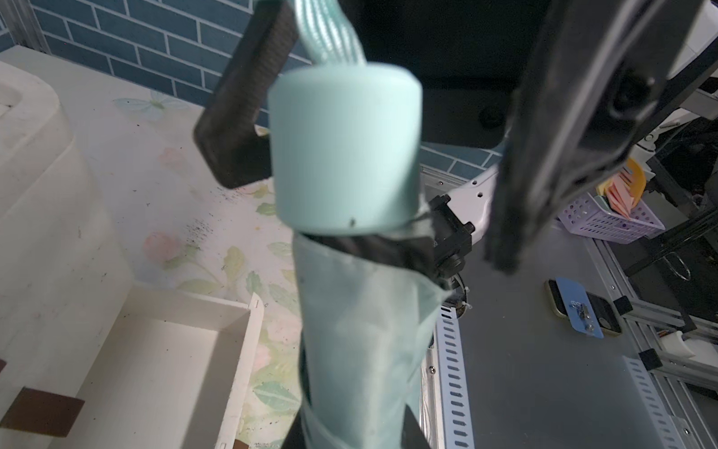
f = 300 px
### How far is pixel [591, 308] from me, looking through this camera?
23.5 in

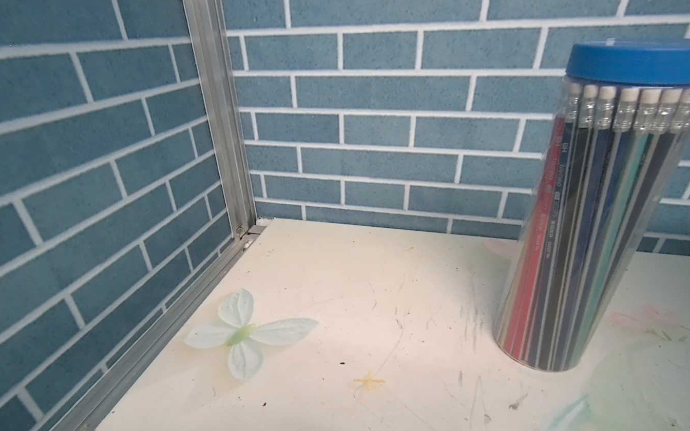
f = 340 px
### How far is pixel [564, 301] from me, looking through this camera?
8.9 in

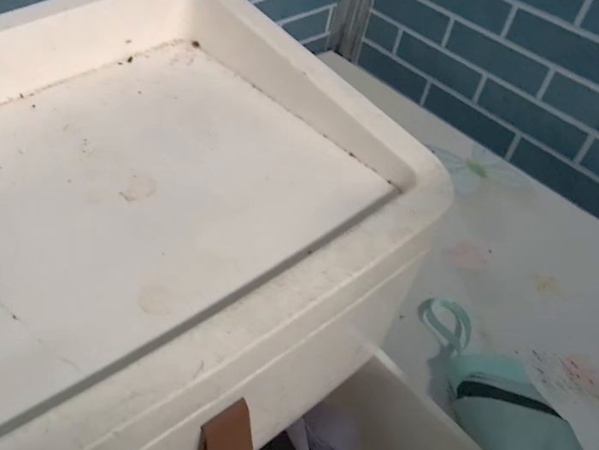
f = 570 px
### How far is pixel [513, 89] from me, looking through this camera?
29.8 in

